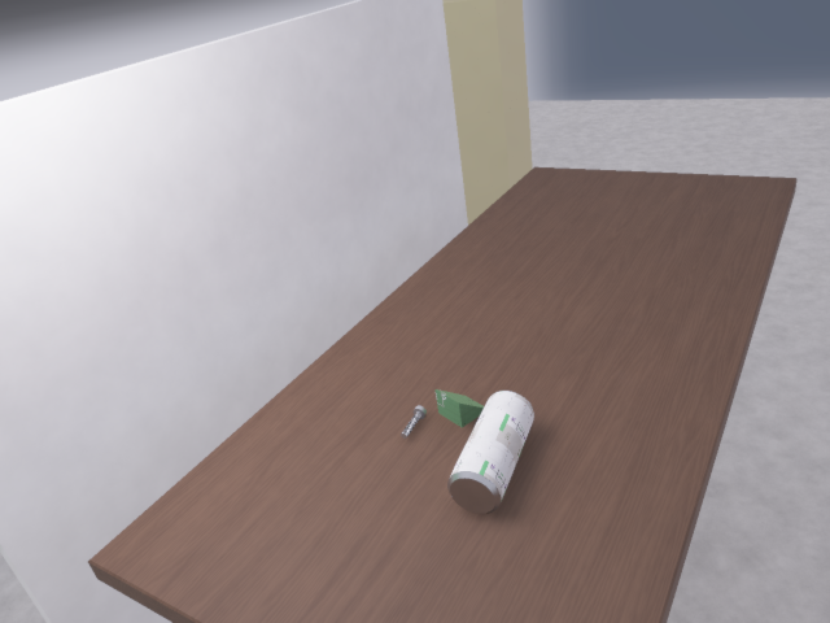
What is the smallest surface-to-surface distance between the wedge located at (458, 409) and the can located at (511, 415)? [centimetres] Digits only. 2
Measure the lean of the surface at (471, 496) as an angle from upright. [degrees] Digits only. 0
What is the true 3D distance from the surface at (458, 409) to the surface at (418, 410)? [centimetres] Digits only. 5
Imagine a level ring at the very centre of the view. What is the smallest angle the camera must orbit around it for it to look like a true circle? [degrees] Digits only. 61
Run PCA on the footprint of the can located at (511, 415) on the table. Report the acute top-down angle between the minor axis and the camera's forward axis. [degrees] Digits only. 67
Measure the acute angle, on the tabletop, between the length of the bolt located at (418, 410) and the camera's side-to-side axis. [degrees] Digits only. 64
